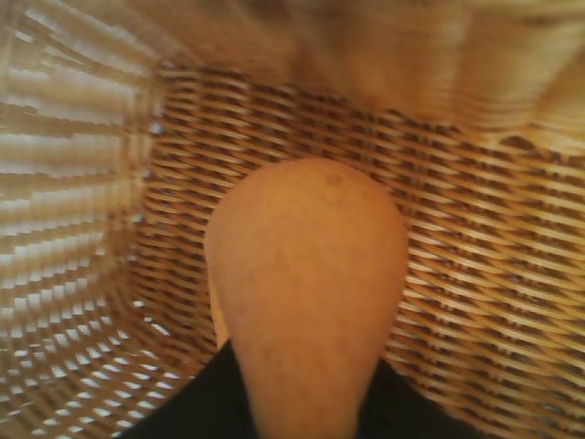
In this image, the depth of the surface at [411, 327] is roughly 17.6 centimetres.
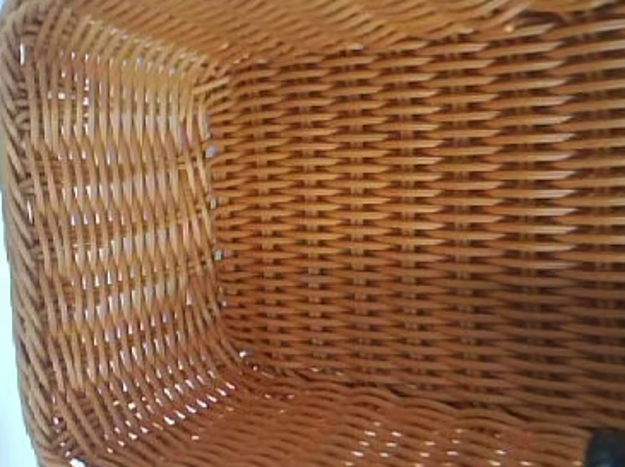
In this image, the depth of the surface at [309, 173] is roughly 31.9 centimetres.
